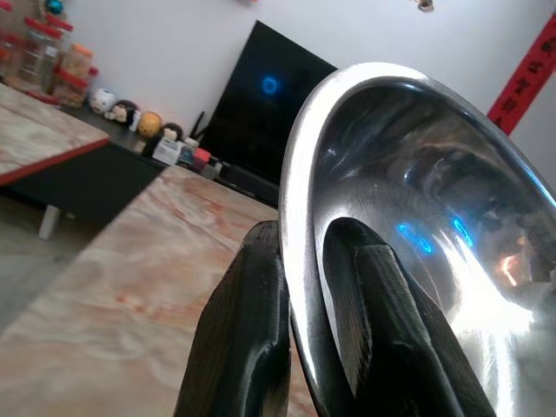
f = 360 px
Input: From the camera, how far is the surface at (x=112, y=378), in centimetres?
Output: 28.2
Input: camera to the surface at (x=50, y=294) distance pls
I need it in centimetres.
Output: 32.9
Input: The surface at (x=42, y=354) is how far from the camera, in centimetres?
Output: 27.2
